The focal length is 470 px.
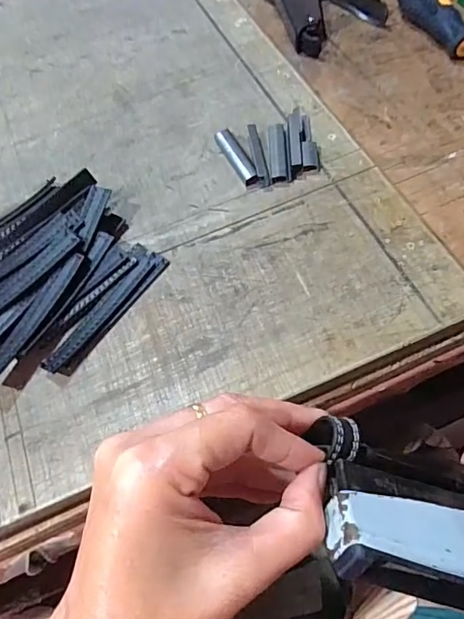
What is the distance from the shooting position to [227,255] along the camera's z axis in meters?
0.31

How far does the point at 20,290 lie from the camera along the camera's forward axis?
0.936 ft

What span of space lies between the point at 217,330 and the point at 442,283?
13.9cm

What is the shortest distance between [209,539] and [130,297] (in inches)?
6.61

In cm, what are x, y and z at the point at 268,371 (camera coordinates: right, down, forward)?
(2.1, 3.5, 26.6)

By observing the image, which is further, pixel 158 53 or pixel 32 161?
pixel 158 53

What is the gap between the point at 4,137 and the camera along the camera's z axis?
383 mm

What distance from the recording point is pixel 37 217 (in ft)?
1.02

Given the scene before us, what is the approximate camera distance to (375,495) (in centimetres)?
18.4

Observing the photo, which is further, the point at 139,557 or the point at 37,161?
the point at 37,161

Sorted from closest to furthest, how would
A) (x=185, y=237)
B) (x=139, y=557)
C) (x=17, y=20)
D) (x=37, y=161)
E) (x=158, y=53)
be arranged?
(x=139, y=557) < (x=185, y=237) < (x=37, y=161) < (x=158, y=53) < (x=17, y=20)

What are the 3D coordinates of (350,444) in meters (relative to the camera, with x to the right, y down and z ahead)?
(0.051, 0.058, 0.202)

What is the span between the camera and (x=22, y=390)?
27.3 centimetres

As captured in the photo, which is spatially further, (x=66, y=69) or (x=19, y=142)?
(x=66, y=69)

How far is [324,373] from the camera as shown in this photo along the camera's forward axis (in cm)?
26.3

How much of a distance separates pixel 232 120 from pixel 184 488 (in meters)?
0.30

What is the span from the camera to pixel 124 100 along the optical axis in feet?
1.30

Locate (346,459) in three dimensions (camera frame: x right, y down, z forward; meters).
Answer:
(0.049, 0.064, 0.201)

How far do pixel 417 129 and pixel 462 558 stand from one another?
0.32 meters

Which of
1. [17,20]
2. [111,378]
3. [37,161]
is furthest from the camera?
[17,20]

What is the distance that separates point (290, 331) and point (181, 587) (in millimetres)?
154

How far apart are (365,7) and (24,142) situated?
1.160ft

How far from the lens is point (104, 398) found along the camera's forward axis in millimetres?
266
